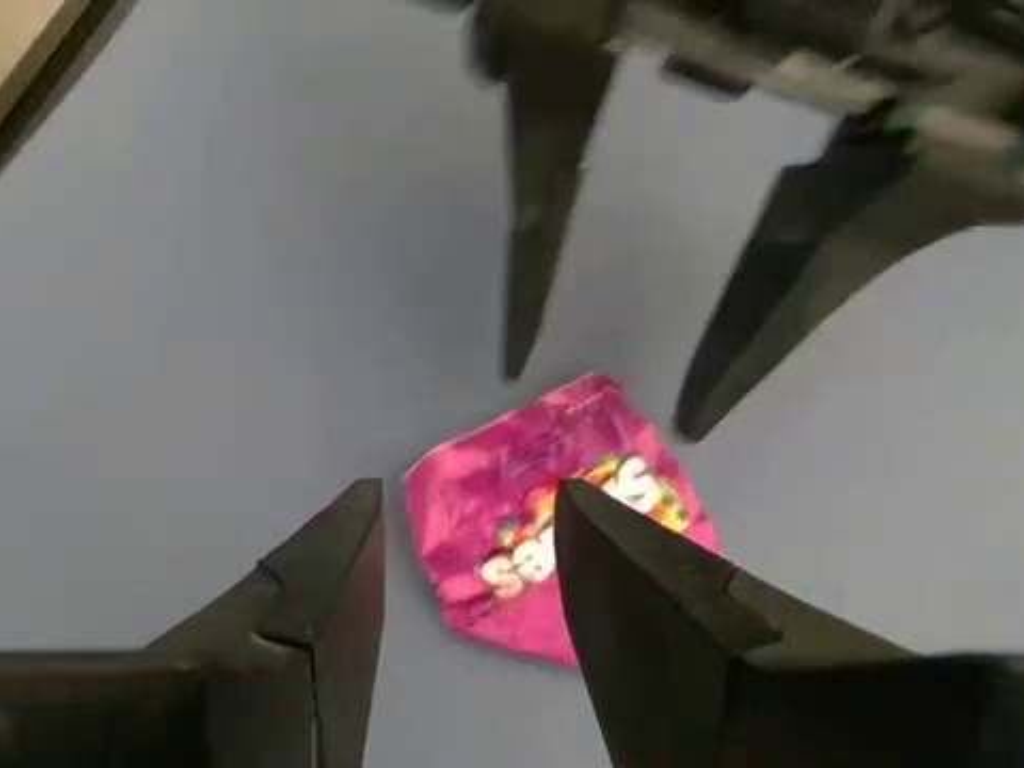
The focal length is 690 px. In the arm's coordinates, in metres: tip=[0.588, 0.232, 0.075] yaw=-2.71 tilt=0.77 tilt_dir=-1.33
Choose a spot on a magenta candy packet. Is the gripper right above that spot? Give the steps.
Magenta candy packet: pixel (483, 481)
Where the gripper would land: (400, 566)
Error right in the image ≈ 0.020 m
Error up in the image ≈ 0.022 m
Image right, in the arm's axes = (cos(yaw), sin(yaw)) = (cos(-2.71), sin(-2.71)) = (-0.908, -0.418)
Image up, in the arm's axes = (-sin(yaw), cos(yaw)) = (0.418, -0.908)
Move = error right × image right + error up × image up = 0.020 × (-0.908, -0.418) + 0.022 × (0.418, -0.908) = (-0.009, -0.028) m
Target = tip + move = (0.588, 0.232) + (-0.009, -0.028) = (0.579, 0.204) m
Length of the move = √((-0.009)² + (-0.028)²) = 0.029 m
Lined up (within 0.02 m)? 0.029 ≥ 0.02, so no
